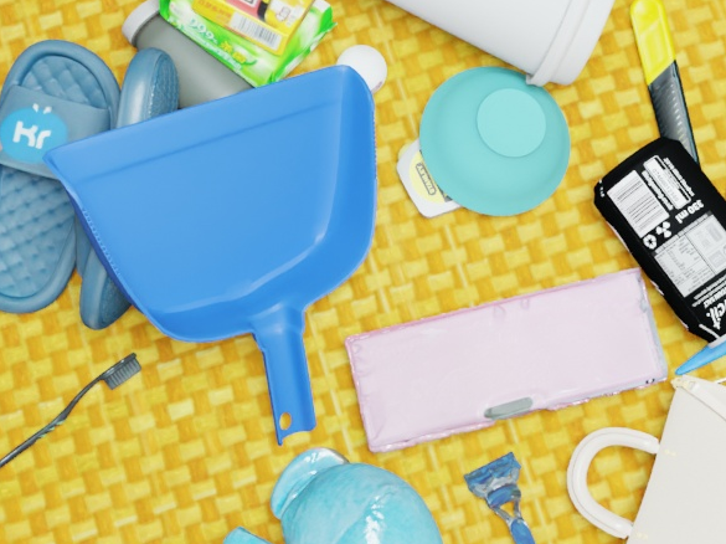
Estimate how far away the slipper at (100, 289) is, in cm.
82.5
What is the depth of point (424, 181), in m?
0.883
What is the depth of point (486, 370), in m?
0.837
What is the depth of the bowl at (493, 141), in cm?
86.8
